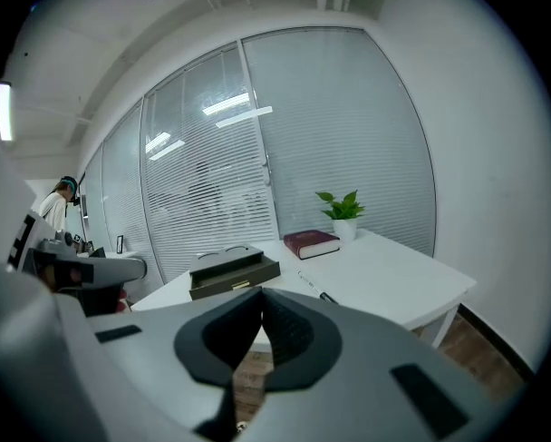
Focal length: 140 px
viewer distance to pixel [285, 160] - 70 centimetres.
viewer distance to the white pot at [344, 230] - 52 centimetres.
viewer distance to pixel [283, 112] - 67 centimetres.
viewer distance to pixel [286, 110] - 66 centimetres.
